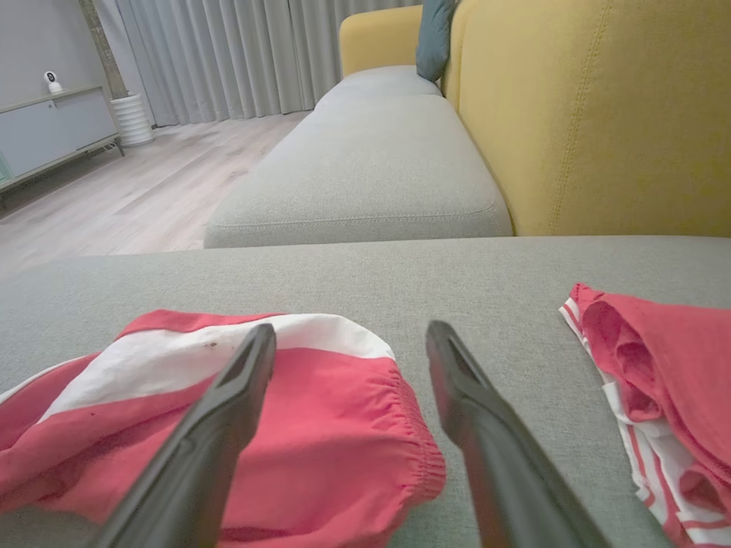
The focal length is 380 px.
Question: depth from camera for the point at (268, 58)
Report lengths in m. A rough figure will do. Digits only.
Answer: 3.48

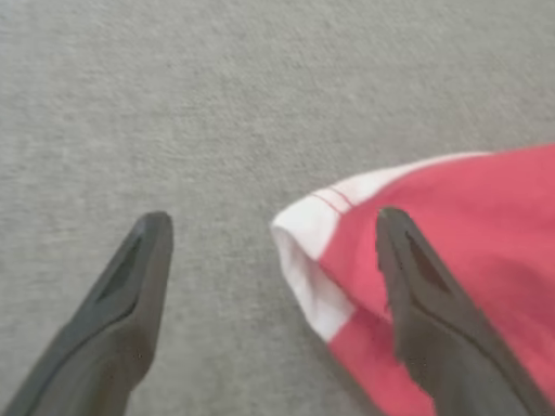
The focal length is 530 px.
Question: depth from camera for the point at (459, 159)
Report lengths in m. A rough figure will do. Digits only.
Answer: 0.14

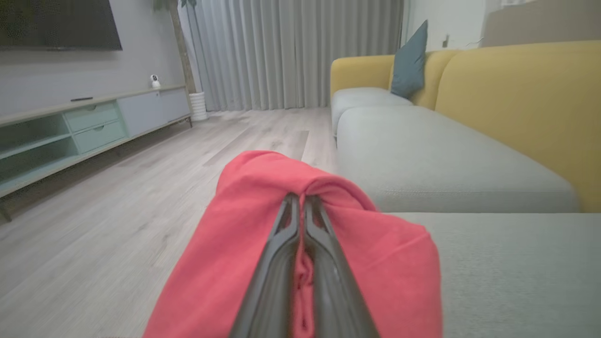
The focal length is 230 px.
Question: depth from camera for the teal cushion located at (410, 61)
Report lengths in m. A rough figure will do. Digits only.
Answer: 1.65

